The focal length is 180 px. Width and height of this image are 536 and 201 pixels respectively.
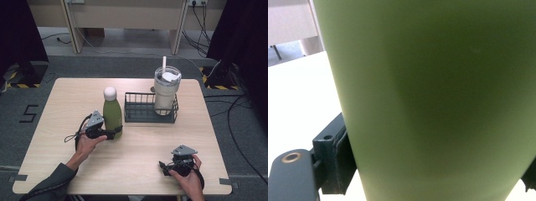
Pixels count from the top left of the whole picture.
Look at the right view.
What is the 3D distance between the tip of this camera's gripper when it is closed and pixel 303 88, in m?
0.25

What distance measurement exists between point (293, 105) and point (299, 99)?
0.52 inches

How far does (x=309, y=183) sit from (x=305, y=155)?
0.01 meters

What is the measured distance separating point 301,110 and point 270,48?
2384 millimetres

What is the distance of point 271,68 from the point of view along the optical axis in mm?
343

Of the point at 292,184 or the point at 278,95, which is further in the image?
the point at 278,95

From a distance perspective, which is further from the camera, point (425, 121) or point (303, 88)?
point (303, 88)

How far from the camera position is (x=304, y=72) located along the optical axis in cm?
33.1

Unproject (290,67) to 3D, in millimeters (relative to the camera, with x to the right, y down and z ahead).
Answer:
(-203, -61, 347)

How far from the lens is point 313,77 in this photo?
316mm

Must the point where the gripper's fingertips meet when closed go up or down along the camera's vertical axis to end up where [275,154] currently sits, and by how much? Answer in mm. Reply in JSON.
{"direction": "down", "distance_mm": 46}

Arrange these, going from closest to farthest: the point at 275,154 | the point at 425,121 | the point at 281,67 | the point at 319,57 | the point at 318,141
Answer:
the point at 425,121 < the point at 318,141 < the point at 275,154 < the point at 281,67 < the point at 319,57

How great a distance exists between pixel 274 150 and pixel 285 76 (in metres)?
0.17

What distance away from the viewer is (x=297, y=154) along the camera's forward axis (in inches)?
2.69

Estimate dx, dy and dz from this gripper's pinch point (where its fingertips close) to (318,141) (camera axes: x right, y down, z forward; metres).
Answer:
(-0.049, 0.007, -0.044)

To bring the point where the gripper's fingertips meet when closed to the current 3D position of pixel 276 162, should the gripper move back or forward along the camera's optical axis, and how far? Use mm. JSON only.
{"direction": "back", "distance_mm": 48}

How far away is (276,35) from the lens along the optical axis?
1339mm

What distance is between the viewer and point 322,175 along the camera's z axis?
70mm

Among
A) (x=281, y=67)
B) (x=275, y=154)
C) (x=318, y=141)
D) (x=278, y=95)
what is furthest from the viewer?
(x=281, y=67)

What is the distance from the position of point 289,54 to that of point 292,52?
2.67 inches

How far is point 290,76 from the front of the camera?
321 mm

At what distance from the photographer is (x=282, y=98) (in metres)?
0.27

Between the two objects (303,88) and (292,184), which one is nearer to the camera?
(292,184)

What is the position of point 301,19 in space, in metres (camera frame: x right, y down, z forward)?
(-0.734, -0.596, 1.394)

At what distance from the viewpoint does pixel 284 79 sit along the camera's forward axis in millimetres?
314

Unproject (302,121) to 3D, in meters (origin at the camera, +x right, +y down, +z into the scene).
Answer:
(-0.120, 0.025, 0.230)

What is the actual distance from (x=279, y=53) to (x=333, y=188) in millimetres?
2382
